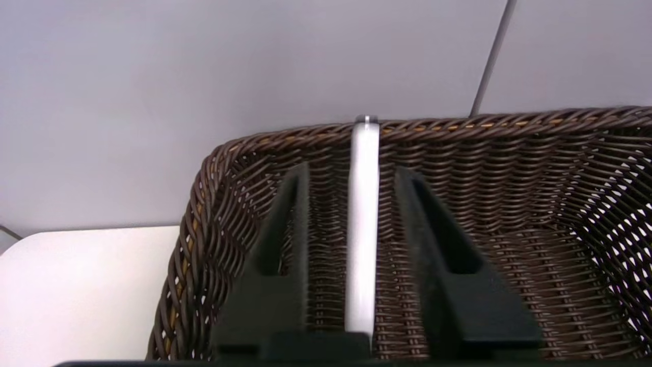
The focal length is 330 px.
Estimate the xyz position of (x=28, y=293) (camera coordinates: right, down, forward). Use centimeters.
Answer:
(-25.0, 9.0, 27.3)

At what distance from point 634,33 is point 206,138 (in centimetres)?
24.8

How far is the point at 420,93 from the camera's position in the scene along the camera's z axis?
19.4 centimetres

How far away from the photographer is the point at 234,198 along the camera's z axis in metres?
0.203

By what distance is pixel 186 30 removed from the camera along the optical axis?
16.7cm

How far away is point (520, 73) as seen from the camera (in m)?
0.183

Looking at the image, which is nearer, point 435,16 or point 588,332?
point 435,16

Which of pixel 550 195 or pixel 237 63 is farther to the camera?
pixel 550 195

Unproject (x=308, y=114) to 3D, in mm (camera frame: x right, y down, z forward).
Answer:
(-10, -44, 206)

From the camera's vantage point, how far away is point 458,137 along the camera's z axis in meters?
0.200

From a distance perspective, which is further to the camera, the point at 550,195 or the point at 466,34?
the point at 550,195

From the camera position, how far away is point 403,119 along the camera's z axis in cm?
20.9

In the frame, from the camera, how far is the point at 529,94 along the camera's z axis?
0.194m

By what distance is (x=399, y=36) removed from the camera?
16.8 cm

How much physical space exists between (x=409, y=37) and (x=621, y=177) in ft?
0.570

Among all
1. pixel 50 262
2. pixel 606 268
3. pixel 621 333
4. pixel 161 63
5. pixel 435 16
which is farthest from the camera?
pixel 50 262

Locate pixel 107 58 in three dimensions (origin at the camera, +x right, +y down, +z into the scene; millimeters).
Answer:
(-120, -70, 178)

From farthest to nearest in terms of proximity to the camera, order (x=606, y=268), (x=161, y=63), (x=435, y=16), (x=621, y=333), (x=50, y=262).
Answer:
(x=50, y=262)
(x=606, y=268)
(x=621, y=333)
(x=161, y=63)
(x=435, y=16)

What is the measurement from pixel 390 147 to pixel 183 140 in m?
0.139

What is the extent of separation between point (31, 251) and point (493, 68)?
40.3 centimetres

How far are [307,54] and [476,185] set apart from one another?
145 millimetres

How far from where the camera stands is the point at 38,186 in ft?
0.861

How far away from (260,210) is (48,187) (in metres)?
0.185
